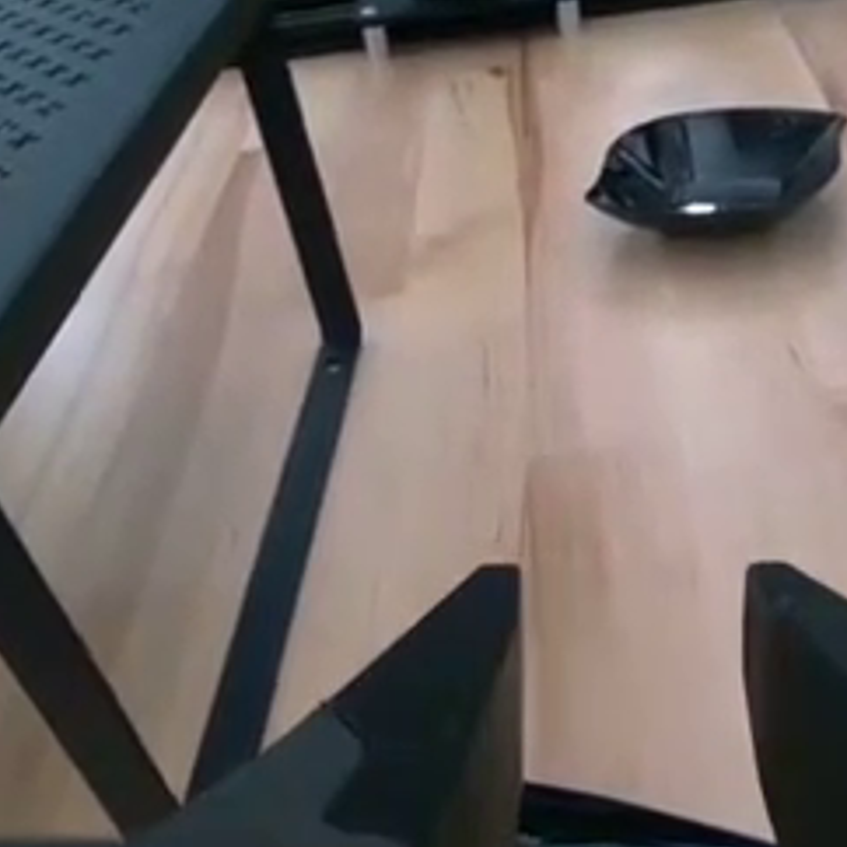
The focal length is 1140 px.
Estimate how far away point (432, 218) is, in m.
0.479
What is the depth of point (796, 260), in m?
0.417
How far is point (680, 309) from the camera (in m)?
0.402
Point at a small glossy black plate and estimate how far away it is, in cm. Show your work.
Location: (712, 173)
Endpoints: (600, 173), (834, 173)
Apparent size = 834 − 600 = 234 px
Real size ≈ 8.9 cm
Distance from the camera = focal length × real size ÷ apparent size = 1140 × 8.9 ÷ 234 = 43.4 cm
